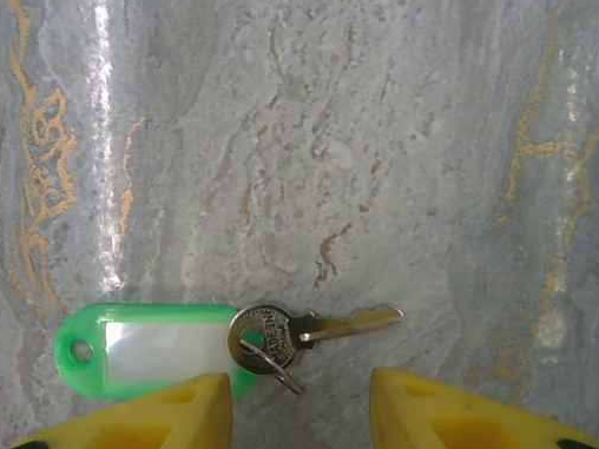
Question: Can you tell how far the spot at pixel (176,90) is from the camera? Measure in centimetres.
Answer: 10.0 cm.

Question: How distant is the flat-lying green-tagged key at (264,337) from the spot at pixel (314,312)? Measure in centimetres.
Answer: 1.3 cm.

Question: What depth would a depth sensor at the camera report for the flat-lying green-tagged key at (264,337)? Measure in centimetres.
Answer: 10.5 cm.

